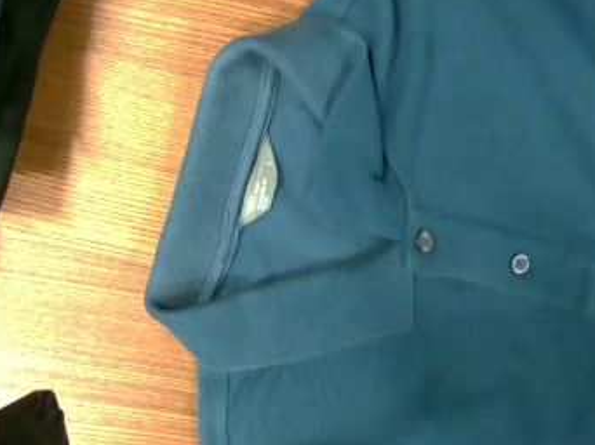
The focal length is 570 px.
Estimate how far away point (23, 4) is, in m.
0.243
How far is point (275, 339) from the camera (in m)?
0.307
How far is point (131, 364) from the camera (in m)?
0.310
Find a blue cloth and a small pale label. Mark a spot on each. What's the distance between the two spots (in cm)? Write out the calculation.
Blue cloth: at (571, 86), depth ~ 32.0 cm
Small pale label: at (265, 169), depth ~ 29.5 cm
Offset across the image ~ 17.8 cm
Depth offset = 32.0 - 29.5 = 2.5 cm
Distance = sqrt(offset across the image**2 + depth offset**2) = sqrt(17.8**2 + 2.5**2) = 18.0 cm
